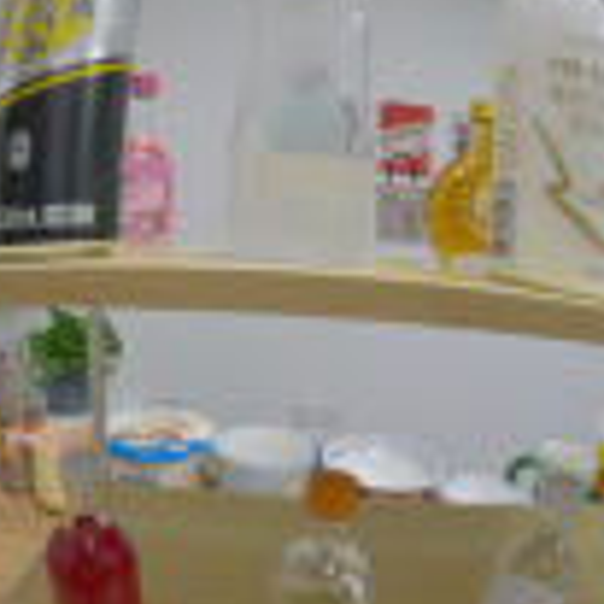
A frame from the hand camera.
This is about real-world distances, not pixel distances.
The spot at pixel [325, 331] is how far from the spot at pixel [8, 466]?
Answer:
approximately 59.4 inches
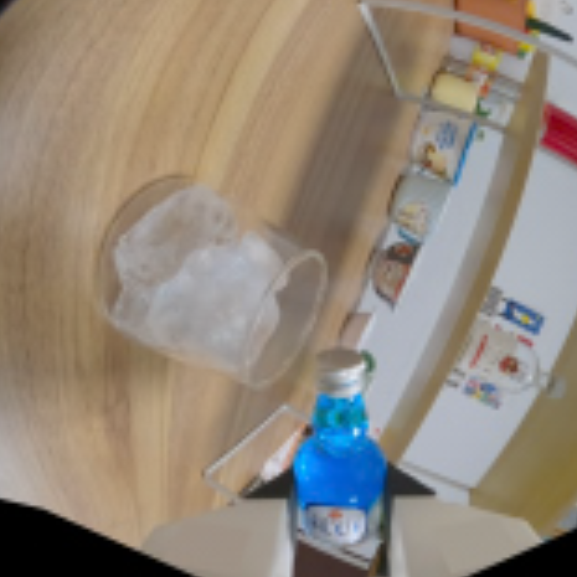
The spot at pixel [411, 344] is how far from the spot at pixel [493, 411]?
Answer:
approximately 29.2 inches
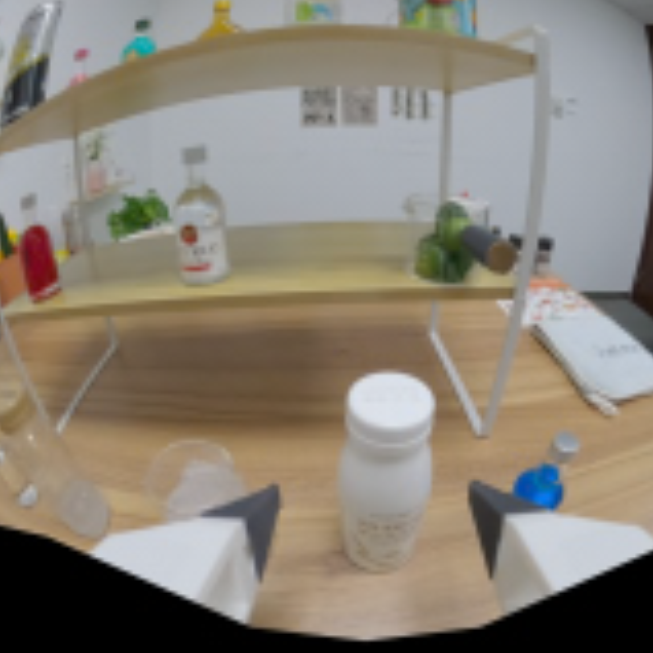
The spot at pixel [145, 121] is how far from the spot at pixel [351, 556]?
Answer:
approximately 88.1 inches
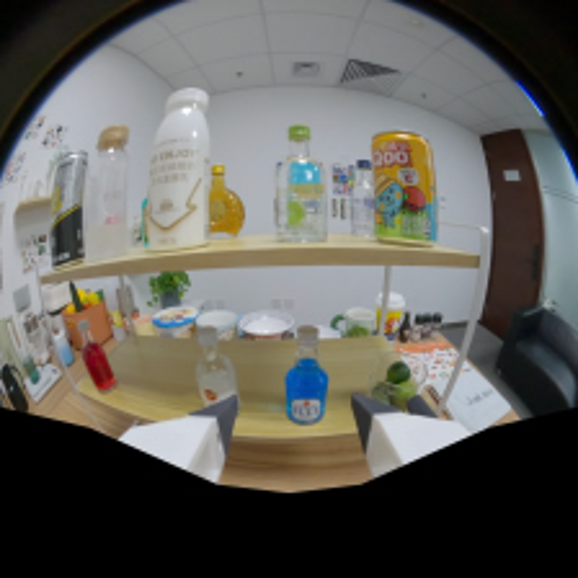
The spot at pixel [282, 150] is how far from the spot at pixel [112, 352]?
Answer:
approximately 76.6 inches
